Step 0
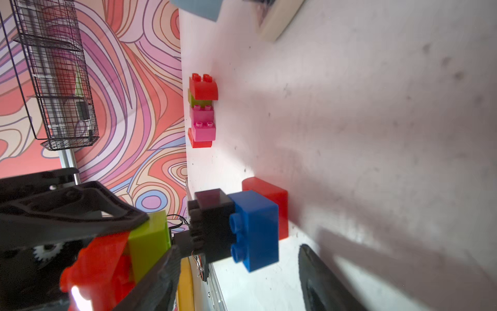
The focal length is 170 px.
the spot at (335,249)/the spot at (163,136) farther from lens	The spot at (163,136)
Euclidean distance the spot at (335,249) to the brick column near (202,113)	23.3 cm
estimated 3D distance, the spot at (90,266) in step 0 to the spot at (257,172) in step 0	11.9 cm
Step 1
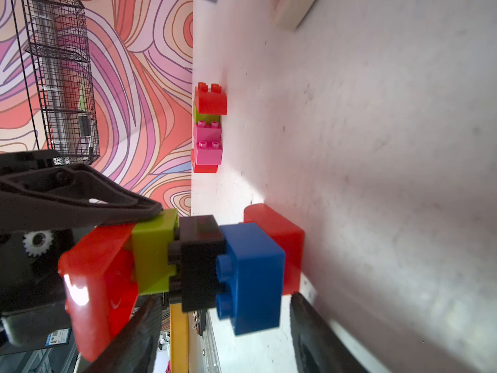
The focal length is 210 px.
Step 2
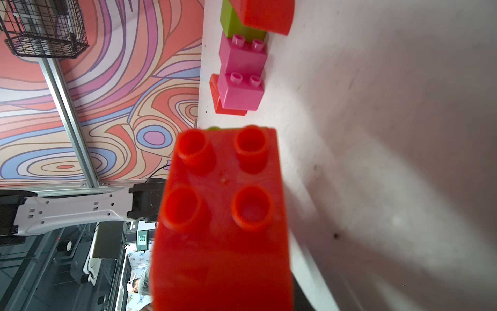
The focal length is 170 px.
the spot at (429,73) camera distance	5.0 cm
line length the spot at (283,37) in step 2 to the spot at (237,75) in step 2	4.2 cm
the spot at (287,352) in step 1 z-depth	12.2 cm
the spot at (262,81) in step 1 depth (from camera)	14.6 cm
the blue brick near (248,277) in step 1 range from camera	8.0 cm
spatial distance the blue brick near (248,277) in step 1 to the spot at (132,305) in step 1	5.6 cm
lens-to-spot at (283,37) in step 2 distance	12.2 cm
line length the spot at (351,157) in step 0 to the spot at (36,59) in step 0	77.5 cm
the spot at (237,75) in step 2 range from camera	14.4 cm
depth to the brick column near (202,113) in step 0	26.7 cm
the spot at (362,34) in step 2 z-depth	6.8 cm
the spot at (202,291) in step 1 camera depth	9.1 cm
